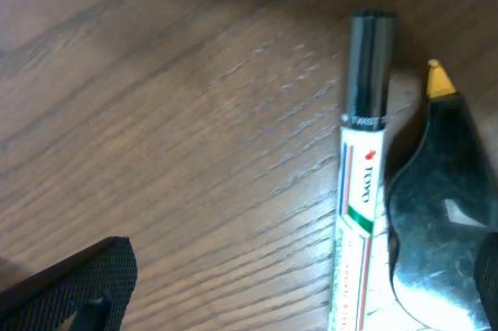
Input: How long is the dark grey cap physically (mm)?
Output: It comes to about 37 millimeters.
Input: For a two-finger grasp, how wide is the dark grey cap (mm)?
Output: I'd say 13 millimeters.
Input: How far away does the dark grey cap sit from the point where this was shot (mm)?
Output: I'd say 110 millimeters.
